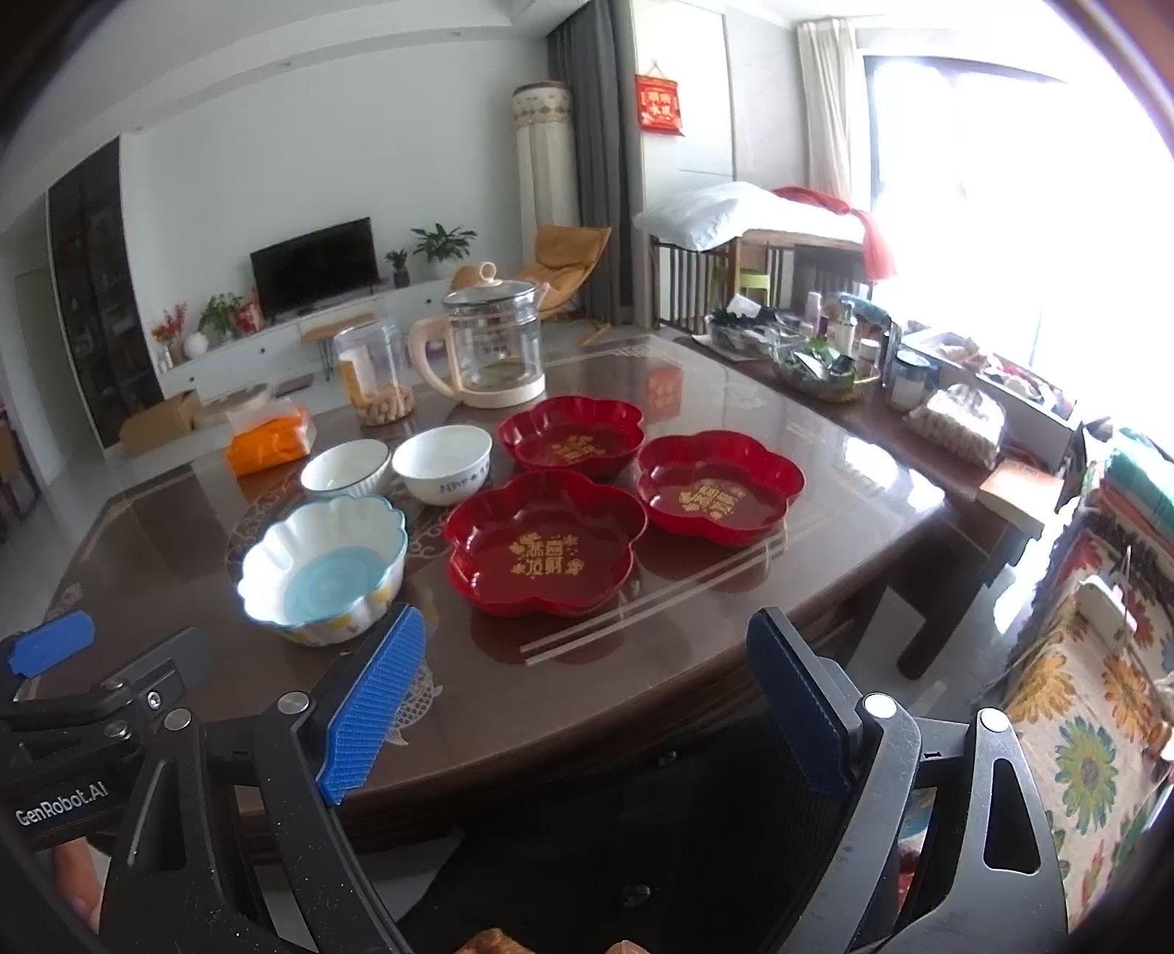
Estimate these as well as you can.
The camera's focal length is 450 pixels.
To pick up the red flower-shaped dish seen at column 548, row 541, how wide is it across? approximately 0.165 metres
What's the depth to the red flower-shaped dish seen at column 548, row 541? approximately 0.426 metres
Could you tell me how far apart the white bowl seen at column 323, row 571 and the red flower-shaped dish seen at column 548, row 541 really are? approximately 0.231 metres
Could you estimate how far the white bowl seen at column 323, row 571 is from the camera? approximately 0.398 metres
